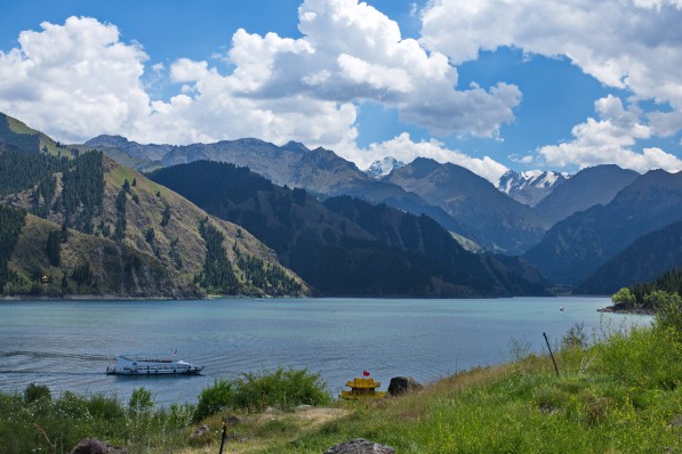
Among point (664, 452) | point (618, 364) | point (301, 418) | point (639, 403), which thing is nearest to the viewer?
point (664, 452)

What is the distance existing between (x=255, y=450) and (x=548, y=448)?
10658 millimetres

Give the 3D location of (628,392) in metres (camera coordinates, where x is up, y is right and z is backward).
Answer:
(-5.26, 9.13, -19.54)

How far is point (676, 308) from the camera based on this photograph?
82.0ft

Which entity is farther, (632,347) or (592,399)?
(632,347)

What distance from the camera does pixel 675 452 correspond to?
1322 centimetres

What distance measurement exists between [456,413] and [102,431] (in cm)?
1828

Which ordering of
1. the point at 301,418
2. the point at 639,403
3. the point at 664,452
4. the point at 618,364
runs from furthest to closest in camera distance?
the point at 301,418 > the point at 618,364 > the point at 639,403 > the point at 664,452

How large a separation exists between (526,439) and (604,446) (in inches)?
71.3

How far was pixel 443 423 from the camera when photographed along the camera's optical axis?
710 inches

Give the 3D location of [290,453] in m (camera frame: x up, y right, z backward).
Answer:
(-7.43, -1.65, -20.16)

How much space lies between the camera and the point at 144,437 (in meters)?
14.9

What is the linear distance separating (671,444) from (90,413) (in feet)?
97.5

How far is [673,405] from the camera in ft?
57.1

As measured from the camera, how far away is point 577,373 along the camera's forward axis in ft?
78.4

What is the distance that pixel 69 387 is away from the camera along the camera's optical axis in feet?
239

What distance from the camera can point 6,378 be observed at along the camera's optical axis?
75.3m

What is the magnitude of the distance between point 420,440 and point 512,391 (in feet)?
20.6

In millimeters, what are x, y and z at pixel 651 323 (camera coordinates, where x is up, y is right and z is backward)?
(-4290, 13860, -27389)

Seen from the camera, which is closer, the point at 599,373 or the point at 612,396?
the point at 612,396

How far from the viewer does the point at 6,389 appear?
6558 cm

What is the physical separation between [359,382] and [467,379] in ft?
51.3
